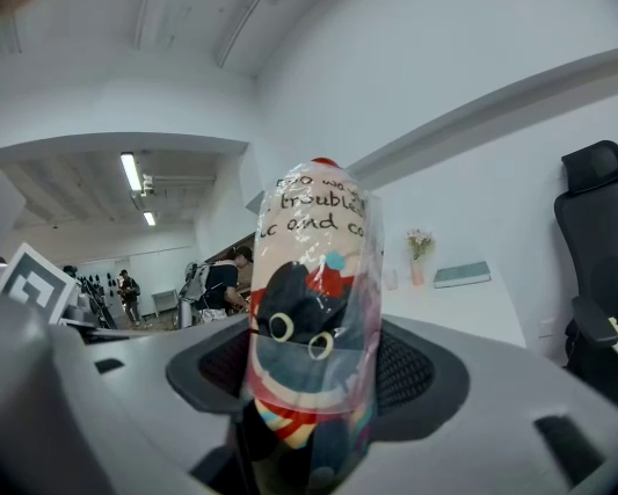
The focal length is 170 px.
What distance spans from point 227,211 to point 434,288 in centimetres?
286.2

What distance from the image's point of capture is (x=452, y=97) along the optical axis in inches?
17.54

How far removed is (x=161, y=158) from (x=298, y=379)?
3791 millimetres

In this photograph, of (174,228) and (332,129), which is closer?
(332,129)

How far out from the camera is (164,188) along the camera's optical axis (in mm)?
2757

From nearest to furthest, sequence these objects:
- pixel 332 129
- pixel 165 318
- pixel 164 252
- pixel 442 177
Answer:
1. pixel 442 177
2. pixel 332 129
3. pixel 165 318
4. pixel 164 252

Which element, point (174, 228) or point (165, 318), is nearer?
point (165, 318)

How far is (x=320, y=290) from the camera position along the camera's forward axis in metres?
0.079

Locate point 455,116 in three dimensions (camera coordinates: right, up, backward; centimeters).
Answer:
(66.0, 57.0, -50.9)

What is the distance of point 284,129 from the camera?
4.082 ft

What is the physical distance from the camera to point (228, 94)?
1.249 metres

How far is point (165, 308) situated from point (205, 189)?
388.1cm

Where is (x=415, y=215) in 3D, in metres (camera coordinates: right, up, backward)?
(0.578, 0.167, -0.843)

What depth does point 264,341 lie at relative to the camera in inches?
3.17

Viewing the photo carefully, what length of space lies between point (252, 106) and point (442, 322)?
7.174 feet

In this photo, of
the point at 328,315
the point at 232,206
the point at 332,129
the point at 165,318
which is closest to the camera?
the point at 328,315

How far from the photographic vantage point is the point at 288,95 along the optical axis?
114.1 centimetres

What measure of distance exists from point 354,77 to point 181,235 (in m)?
6.023

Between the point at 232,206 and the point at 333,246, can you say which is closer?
the point at 333,246

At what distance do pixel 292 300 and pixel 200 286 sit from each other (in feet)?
5.579

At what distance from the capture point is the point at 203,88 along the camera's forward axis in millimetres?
1078

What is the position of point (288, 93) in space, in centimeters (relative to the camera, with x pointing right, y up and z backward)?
(-18.1, 128.5, -113.4)

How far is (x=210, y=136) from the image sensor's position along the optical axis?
1132 millimetres
